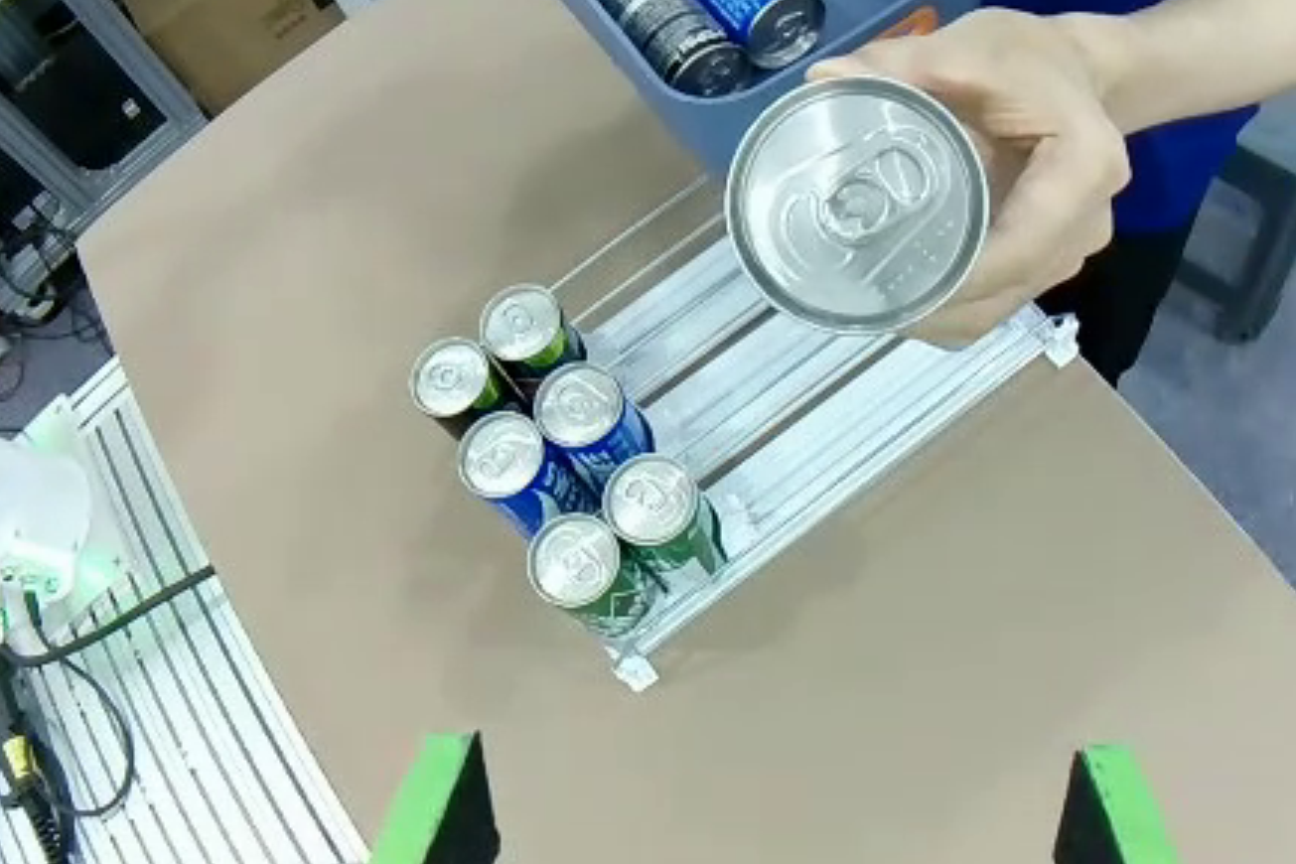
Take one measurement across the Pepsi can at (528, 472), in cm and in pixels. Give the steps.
Actual size ≈ 4.7 cm
Opposite edges: (494, 504), (555, 448)
Apparent size = √((555 − 494)² + (504 − 448)²) = 83 px
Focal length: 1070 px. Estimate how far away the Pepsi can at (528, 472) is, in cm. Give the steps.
Distance = focal length × actual size ÷ apparent size = 1070 × 4.7 ÷ 83 = 60.6 cm
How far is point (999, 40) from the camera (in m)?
0.347
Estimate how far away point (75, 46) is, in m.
1.908
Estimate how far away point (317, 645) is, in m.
0.722
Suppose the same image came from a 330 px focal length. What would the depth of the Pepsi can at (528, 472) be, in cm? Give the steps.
Distance = focal length × actual size ÷ apparent size = 330 × 4.7 ÷ 83 = 18.7 cm
